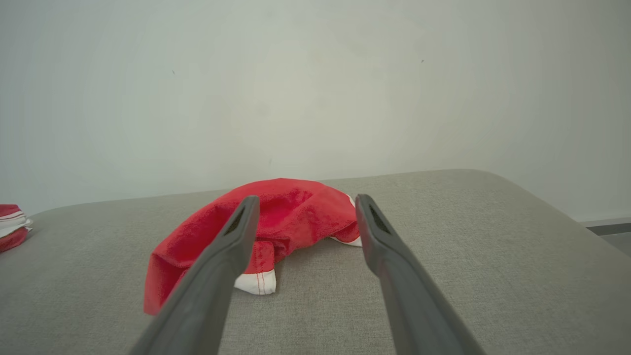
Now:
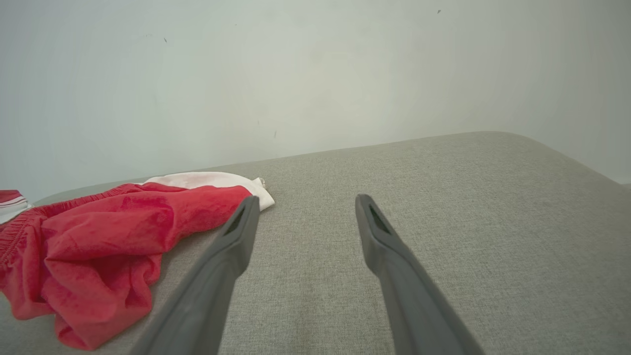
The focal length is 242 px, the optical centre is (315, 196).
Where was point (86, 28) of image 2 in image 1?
[99, 58]
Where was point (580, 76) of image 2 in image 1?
[551, 120]
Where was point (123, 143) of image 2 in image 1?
[124, 164]
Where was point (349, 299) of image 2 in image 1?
[328, 324]
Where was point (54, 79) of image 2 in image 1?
[63, 101]
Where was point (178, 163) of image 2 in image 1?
[176, 185]
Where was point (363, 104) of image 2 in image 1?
[353, 139]
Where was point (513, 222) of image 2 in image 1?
[478, 257]
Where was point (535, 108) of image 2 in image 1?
[511, 148]
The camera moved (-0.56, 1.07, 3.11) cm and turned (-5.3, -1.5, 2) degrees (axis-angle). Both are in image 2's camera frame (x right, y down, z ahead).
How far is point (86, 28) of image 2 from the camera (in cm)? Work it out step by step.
Match in image 1: (99, 58)
Lens distortion: too large to triangulate
Depth by eye ≈ 51.1 cm
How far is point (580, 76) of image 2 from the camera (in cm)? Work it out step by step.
Match in image 1: (551, 120)
Lens distortion: too large to triangulate
Depth by eye ≈ 49.8 cm
